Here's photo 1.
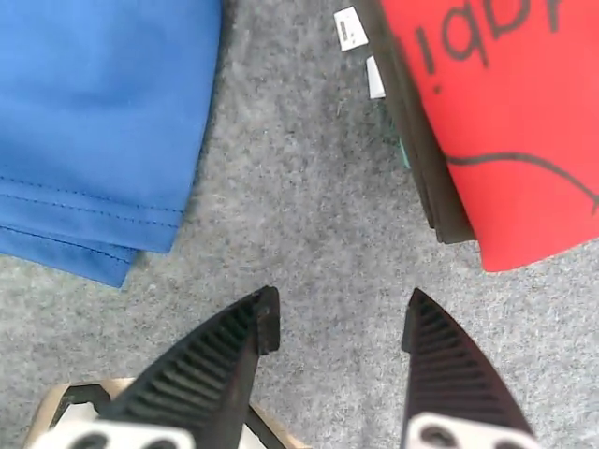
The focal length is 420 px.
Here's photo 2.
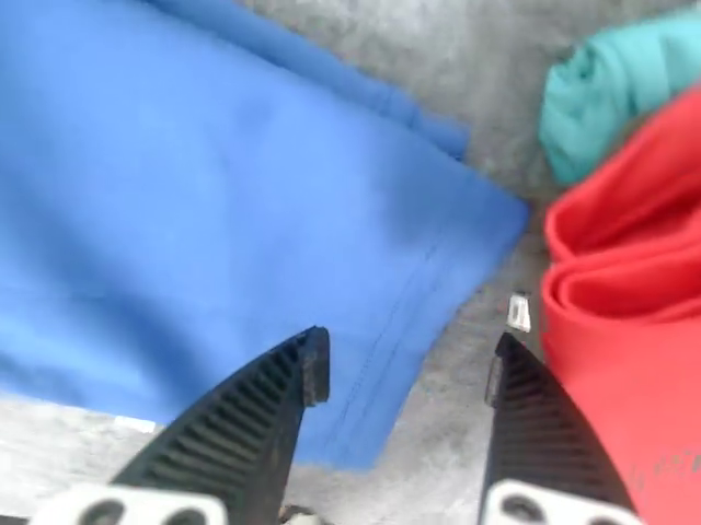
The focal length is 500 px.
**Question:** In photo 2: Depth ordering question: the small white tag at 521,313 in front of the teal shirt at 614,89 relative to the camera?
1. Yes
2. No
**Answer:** 2

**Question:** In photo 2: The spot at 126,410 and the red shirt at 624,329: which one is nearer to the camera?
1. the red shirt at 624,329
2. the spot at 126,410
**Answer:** 1

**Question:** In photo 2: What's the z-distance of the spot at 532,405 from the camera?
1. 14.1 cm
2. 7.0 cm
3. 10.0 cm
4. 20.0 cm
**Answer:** 3

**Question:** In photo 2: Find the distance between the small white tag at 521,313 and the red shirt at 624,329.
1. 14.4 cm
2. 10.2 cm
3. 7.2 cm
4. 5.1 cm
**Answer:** 2

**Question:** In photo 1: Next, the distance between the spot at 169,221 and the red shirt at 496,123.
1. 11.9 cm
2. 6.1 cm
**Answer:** 1

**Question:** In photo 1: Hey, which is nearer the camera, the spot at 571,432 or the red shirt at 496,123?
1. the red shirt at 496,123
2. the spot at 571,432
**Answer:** 1

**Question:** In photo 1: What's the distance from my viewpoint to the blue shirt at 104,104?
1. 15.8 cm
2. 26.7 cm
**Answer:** 1

